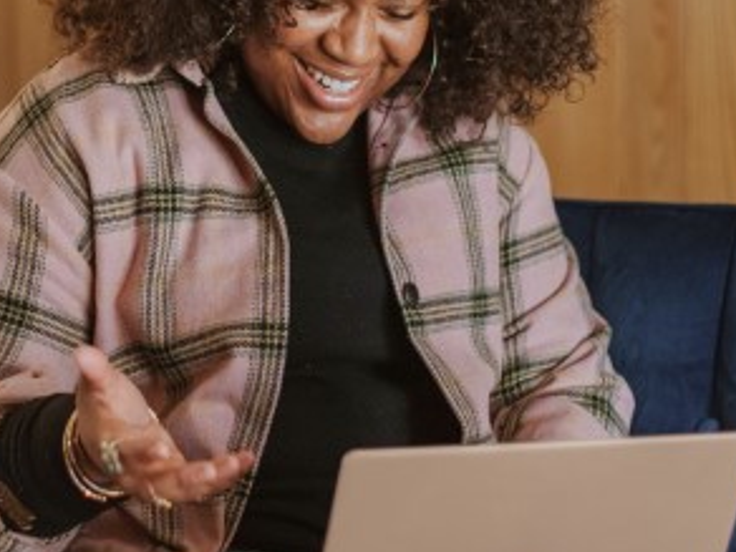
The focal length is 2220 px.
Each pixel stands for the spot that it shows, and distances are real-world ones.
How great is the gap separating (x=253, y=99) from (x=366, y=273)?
18 centimetres

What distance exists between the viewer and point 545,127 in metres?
2.52

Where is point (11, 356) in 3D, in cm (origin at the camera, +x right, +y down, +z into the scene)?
(-28, 6, 174)

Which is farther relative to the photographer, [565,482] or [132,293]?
[132,293]

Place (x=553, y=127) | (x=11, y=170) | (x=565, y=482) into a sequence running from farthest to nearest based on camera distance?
(x=553, y=127), (x=11, y=170), (x=565, y=482)

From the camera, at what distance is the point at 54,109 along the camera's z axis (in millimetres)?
1809

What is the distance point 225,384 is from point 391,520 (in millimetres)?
405

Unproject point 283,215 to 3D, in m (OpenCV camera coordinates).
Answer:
(-0.07, -0.05, 1.85)

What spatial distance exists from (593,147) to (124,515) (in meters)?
0.89

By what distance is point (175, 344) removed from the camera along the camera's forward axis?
1.82 m

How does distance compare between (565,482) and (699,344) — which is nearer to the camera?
(565,482)

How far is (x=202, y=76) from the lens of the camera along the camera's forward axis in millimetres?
1837

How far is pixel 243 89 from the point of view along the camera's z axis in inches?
74.3

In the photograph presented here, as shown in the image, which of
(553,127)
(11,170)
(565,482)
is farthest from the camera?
(553,127)

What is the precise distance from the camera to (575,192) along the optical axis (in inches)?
99.3

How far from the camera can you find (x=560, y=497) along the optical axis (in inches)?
56.6

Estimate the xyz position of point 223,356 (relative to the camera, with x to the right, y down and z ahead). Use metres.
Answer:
(-0.12, 0.07, 1.80)

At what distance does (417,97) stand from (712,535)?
0.55 m

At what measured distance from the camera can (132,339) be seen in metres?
1.83

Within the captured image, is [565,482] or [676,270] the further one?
[676,270]

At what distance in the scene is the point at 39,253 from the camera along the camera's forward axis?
5.78 feet

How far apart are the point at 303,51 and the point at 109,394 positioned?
40cm

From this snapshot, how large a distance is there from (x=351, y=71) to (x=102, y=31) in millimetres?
216
